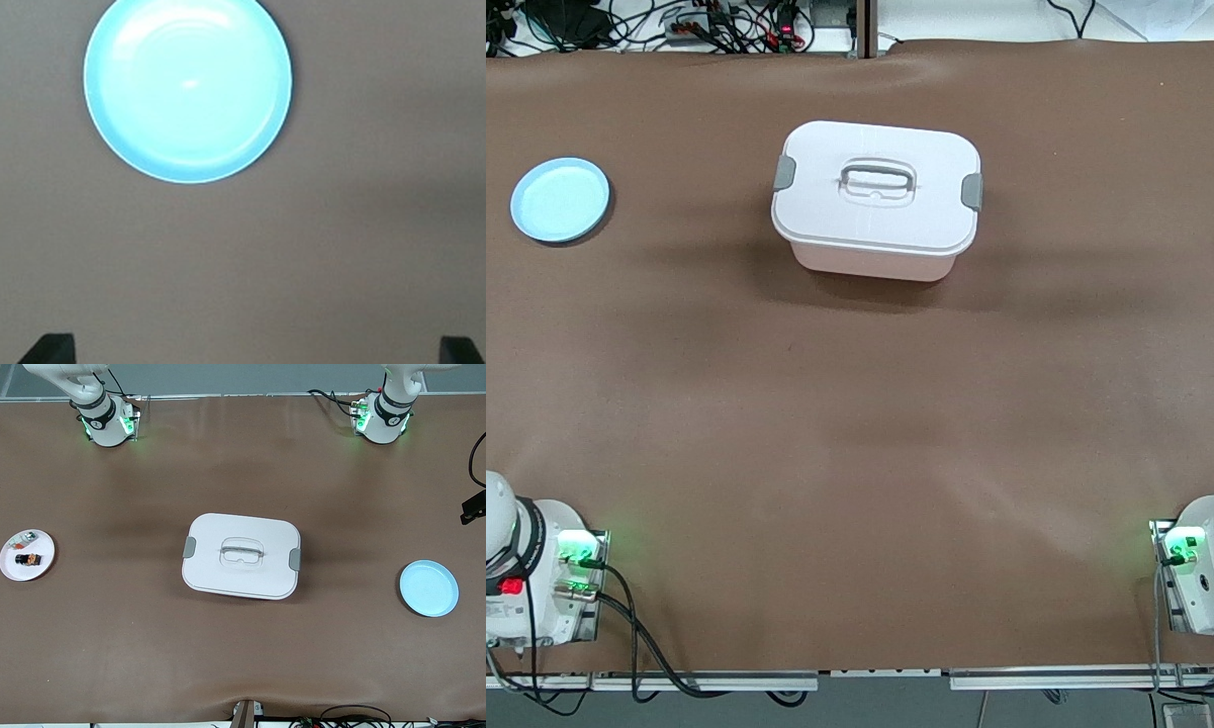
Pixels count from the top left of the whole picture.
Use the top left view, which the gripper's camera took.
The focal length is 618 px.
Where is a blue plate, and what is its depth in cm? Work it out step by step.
Location: (186, 78)
Edge pixels: (83, 79), (292, 79)
Apparent span = 292 - 83 = 209 px
Physical span: about 18.8 cm
Distance from the camera = focal length * physical span / apparent span = 618 * 18.8 / 209 = 55.6 cm
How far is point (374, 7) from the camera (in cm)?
55.3
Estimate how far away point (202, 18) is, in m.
0.549
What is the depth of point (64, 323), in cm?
60.0
